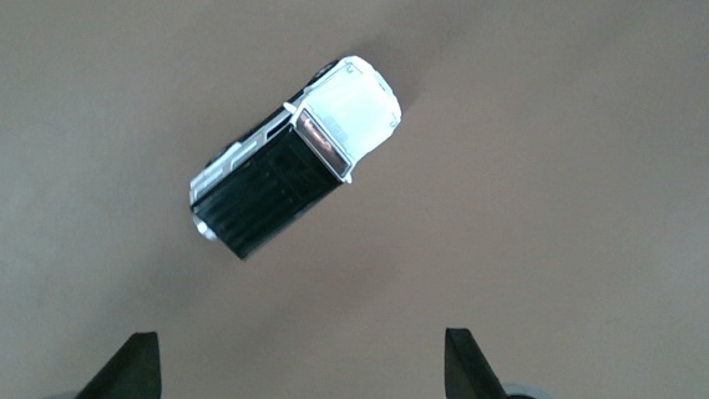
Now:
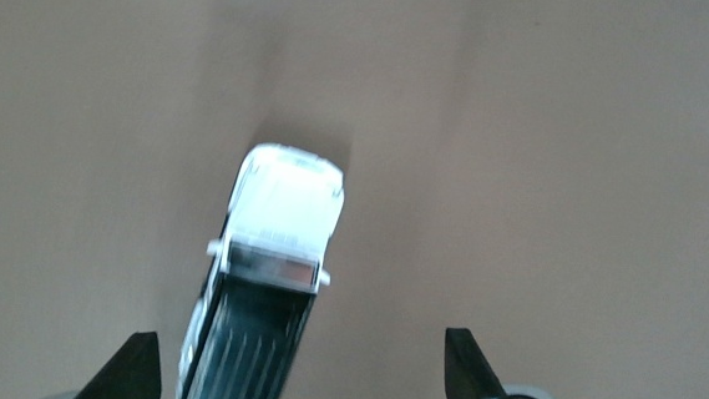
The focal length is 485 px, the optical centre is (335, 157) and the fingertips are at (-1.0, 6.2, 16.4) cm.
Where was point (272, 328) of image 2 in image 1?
[297, 187]
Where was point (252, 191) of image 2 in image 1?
[338, 84]
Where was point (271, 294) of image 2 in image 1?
[312, 163]
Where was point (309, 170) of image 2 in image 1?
[385, 95]
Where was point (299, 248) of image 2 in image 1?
[343, 146]
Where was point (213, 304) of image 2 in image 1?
[269, 144]
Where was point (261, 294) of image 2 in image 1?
[305, 158]
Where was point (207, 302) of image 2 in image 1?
[258, 141]
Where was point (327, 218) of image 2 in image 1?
[375, 136]
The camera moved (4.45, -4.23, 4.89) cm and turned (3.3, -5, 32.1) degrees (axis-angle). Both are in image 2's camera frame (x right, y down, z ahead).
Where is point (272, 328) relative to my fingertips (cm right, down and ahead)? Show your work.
In image 1: (297, 187)
Lens distortion: small
With the camera's turn undone = (297, 187) rotated by (-3.3, 5, -32.1) degrees = (367, 218)
Disparity in y = 218 - 328 = -110 px
Pixels from centre = 218 - 157 = 61 px
Depth = (focal length × move down - pixels from centre × move ahead) / disparity = (485 × (-4.23) - 61 × 4.89) / (-110) = (-2051.55 - 298.29) / (-110) = -2349.84 / (-110) = 21.4 cm
Right of the camera = (x - centre x) × depth / focal length = (272 - 335) × 21.4 / 485 = -2.8 cm
Down from the camera = (y - centre y) × depth / focal length = (328 - 157) × 21.4 / 485 = 7.5 cm
Offset = (right, down, depth) - fingertips = (-2.8, 7.5, 21.4) - (-1.0, 6.2, 16.4) = (-1.8, 1.3, 5.0) cm
If I closed now, would that point be between the fingertips? no
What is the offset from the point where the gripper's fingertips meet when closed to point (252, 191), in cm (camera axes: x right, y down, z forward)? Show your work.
In image 1: (338, 84)
Lens distortion: small
With the camera's turn undone = (338, 84) rotated by (-3.3, 5, -32.1) degrees = (347, 109)
Disparity in x = 347 - 252 = 95 px
Pixels from centre = 347 - 335 = 12 px
Depth = (focal length × move right - pixels from centre × move ahead) / disparity = (485 × 4.45 - 12 × 4.89) / 95 = (2158.25 - 58.68) / 95 = 2099.57 / 95 = 22.1 cm
Right of the camera = (x - centre x) × depth / focal length = (252 - 335) × 22.1 / 485 = -3.8 cm
Down from the camera = (y - centre y) × depth / focal length = (191 - 157) × 22.1 / 485 = 1.5 cm
Offset = (right, down, depth) - fingertips = (-3.8, 1.5, 22.1) - (-1.0, 6.2, 16.4) = (-2.8, -4.7, 5.7) cm
If I closed now, would that point be between the fingertips? no
